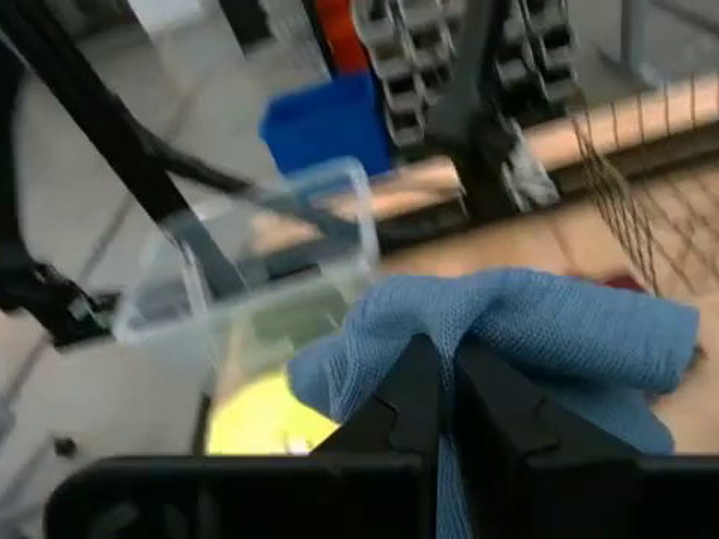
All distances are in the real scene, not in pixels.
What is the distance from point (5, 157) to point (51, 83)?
0.228m

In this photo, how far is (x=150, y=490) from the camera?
0.115 feet

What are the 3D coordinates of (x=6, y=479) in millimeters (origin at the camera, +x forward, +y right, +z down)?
(1709, -1201, 719)

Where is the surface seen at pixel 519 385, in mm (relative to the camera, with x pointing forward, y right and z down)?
(75, 25, 18)

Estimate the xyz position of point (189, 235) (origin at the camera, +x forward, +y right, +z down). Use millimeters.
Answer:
(584, -199, -40)

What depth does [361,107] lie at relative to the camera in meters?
2.126

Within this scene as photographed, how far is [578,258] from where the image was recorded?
20.46 inches

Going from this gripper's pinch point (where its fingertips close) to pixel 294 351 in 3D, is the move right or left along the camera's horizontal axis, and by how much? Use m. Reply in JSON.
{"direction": "left", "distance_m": 0.083}

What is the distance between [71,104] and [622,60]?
8.636 ft

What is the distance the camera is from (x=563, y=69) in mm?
2081

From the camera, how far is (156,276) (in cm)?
53.9

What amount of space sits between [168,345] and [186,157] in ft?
0.687

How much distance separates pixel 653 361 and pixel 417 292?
5.3 centimetres

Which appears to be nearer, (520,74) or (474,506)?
(474,506)

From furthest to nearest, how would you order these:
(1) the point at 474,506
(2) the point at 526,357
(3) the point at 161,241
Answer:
1. (3) the point at 161,241
2. (2) the point at 526,357
3. (1) the point at 474,506

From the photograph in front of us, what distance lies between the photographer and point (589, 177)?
0.588 m

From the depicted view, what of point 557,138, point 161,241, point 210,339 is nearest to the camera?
point 210,339

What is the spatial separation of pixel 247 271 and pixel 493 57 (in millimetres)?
391

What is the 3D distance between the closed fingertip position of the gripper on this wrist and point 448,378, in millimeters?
21

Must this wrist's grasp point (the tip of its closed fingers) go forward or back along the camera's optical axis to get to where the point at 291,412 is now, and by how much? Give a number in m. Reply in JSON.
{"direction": "forward", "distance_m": 0.338}

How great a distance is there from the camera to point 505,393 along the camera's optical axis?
0.073m

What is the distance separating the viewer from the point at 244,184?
0.568 m

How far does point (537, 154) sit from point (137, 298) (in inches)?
20.97

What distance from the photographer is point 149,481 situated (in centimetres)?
3.5

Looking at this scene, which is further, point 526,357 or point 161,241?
point 161,241

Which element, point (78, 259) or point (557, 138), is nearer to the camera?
point (557, 138)

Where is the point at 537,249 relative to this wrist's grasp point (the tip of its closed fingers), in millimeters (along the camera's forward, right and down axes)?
(445, 191, -43)
